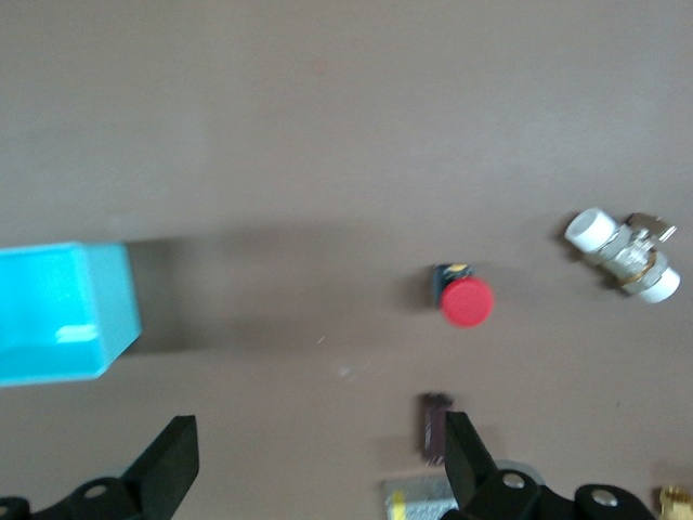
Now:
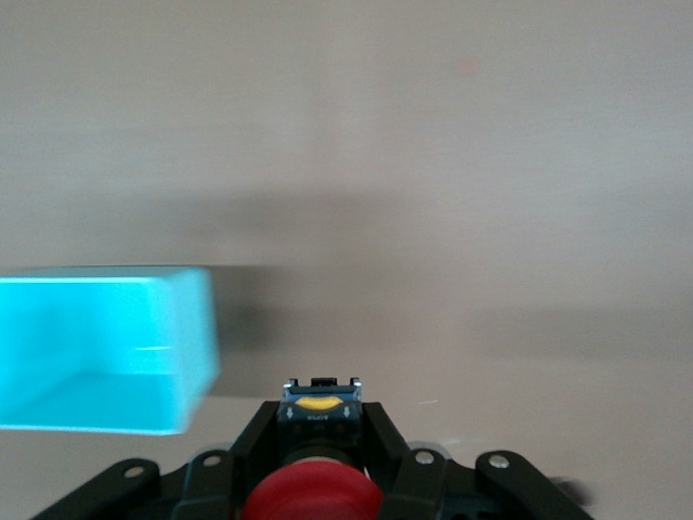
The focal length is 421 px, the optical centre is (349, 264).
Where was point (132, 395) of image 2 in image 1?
[61, 356]
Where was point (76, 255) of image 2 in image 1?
[3, 239]
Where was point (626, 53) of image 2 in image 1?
[438, 53]
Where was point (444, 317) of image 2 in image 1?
[325, 269]
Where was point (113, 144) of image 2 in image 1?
[32, 141]
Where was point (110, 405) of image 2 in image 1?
[41, 364]
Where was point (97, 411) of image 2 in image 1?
[28, 368]
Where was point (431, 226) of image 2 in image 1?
[307, 195]
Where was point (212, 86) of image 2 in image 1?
[117, 88]
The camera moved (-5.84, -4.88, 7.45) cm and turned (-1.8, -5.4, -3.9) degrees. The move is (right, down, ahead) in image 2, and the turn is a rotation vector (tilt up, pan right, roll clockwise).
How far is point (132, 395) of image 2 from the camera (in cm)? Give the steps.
In image 1: (61, 356)
Lens distortion: small
Without the rotation = (61, 356) rotated by (1.8, 5.4, 3.9) degrees = (113, 320)
Shift in y = 320 - 395 = -75 px
Pixels from centre = 320 - 264 = 56 px
Depth = (focal length * move down - pixels from centre * move ahead) / shift = (421 * (-4.88) - 56 * 7.45) / (-75) = (-2054.48 - 417.2) / (-75) = -2471.68 / (-75) = 33.0 cm
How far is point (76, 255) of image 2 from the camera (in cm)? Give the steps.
In image 1: (3, 239)
Lens distortion: small
Without the rotation = (3, 239) rotated by (1.8, 5.4, 3.9) degrees = (67, 207)
Shift in y = 207 - 255 = -48 px
Pixels from centre = 207 - 264 = -57 px
Depth = (focal length * move down - pixels from centre * move ahead) / shift = (421 * (-4.88) - (-57) * 7.45) / (-48) = (-2054.48 - (-424.65)) / (-48) = -1629.83 / (-48) = 34.0 cm
